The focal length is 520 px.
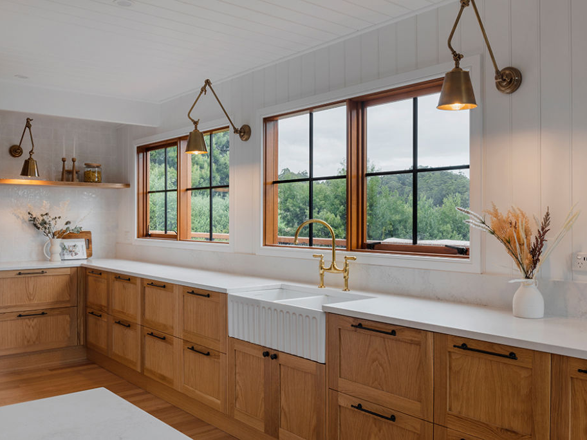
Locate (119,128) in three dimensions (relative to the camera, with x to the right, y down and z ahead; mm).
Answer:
(-2000, -1046, 5877)

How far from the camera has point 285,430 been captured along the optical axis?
2.78 m

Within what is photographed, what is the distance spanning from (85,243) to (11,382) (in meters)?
1.69

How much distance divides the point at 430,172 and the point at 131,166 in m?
3.73

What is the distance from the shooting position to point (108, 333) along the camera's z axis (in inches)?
180

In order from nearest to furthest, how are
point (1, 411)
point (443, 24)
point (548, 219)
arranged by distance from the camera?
point (1, 411), point (548, 219), point (443, 24)

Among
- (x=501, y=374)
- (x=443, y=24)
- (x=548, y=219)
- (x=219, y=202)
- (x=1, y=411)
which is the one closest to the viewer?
(x=1, y=411)

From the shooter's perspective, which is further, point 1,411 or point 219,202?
point 219,202

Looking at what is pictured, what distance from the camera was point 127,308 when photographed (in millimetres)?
4290

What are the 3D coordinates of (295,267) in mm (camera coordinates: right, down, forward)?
(10, 334, 3595)

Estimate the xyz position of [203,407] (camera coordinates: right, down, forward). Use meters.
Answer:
(-0.61, 1.27, 3.47)

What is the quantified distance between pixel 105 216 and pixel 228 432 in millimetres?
3381

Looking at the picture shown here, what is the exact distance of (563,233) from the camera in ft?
7.41

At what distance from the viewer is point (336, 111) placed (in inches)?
136

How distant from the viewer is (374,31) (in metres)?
3.11

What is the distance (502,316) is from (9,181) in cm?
455

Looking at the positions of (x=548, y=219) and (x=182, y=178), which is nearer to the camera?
(x=548, y=219)

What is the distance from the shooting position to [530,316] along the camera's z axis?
2.24 m

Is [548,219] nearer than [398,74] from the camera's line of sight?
Yes

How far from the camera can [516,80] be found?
246cm

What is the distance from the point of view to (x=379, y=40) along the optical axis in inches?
122

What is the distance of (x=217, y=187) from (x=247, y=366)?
1.90 meters

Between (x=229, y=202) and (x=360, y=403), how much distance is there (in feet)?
7.33
